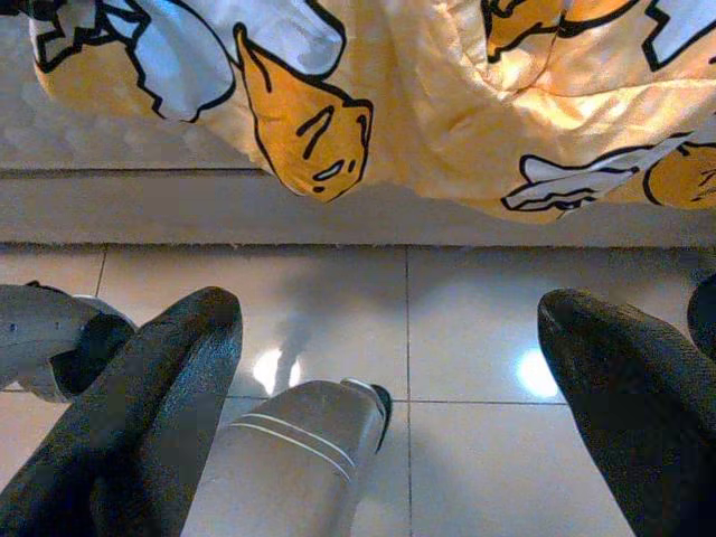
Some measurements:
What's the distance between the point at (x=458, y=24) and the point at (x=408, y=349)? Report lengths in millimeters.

approximately 489 millimetres

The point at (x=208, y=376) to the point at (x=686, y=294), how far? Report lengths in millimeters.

approximately 793 millimetres

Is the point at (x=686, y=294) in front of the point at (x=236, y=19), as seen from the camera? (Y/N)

N

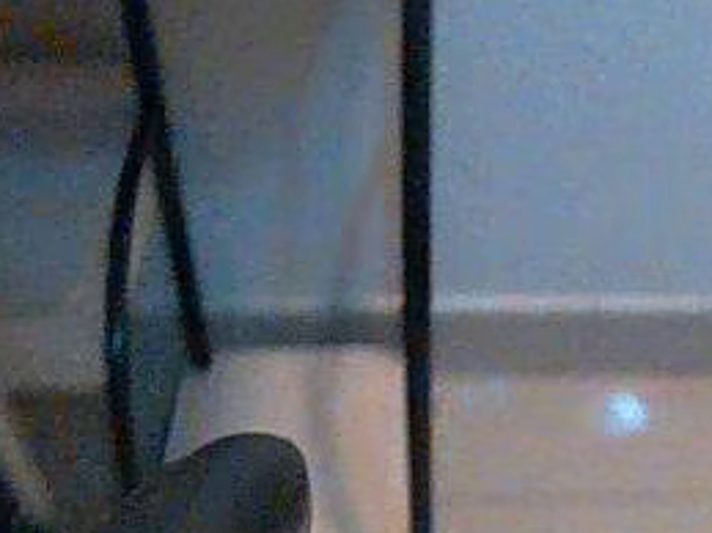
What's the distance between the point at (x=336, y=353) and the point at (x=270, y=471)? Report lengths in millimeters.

approximately 1012 millimetres

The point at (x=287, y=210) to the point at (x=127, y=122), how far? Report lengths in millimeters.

approximately 183 millimetres

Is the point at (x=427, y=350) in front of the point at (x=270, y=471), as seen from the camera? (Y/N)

N

